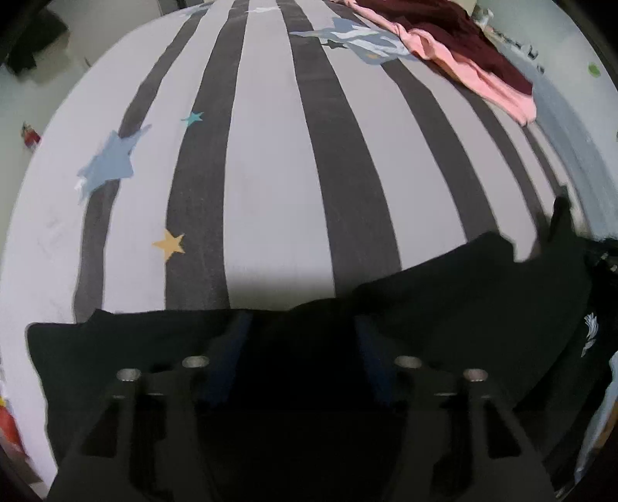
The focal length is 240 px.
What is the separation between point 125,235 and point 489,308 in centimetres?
26.5

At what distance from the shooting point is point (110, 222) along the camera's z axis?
0.487 ft

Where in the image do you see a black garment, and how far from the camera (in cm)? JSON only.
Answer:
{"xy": [463, 293], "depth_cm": 12.6}

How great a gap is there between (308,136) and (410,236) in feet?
0.35

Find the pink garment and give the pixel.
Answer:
(482,77)

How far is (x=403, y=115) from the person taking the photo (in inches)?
7.15

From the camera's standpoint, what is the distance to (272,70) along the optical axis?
19.8 centimetres

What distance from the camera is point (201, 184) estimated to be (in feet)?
0.51

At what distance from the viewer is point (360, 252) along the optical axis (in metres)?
0.14

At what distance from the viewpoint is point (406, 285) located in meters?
0.13

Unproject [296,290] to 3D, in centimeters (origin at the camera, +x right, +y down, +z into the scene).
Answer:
(-0.4, 1.9, 13.8)

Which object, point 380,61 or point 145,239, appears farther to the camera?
point 380,61

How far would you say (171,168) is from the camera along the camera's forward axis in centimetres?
16.1

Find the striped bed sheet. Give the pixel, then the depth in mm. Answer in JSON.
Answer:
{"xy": [270, 173], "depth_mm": 159}

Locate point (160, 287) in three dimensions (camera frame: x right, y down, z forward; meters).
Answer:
(-0.094, 0.021, 0.137)

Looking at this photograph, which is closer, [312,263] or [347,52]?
[312,263]

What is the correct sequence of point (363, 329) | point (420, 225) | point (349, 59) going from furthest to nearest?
point (349, 59)
point (420, 225)
point (363, 329)

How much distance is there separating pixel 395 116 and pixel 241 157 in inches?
5.62

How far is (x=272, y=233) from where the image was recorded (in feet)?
0.48

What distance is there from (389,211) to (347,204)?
2.9 centimetres
